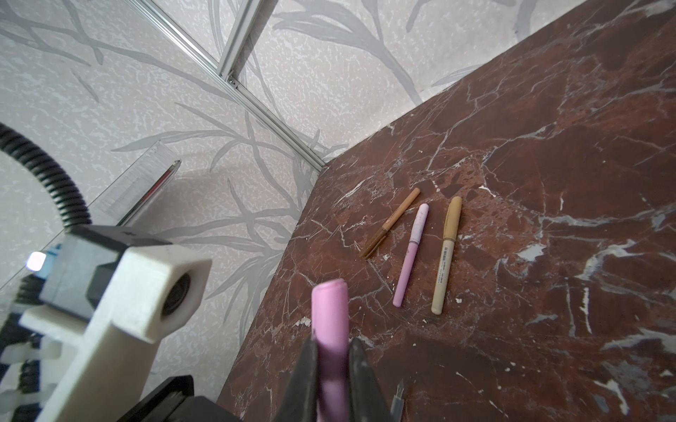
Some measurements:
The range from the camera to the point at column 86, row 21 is 54 cm.
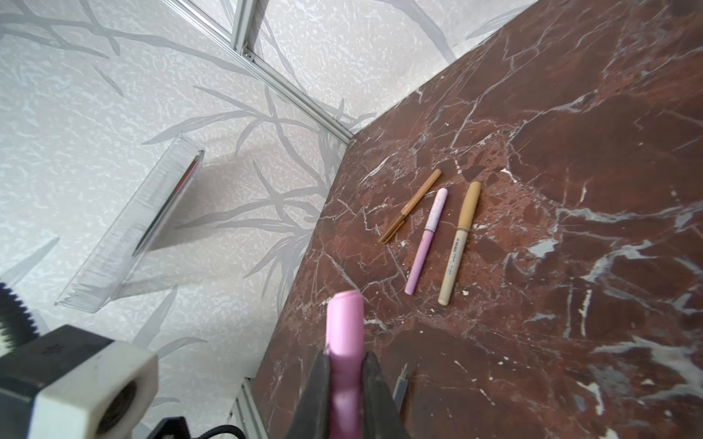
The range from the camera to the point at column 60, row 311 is 49 cm.
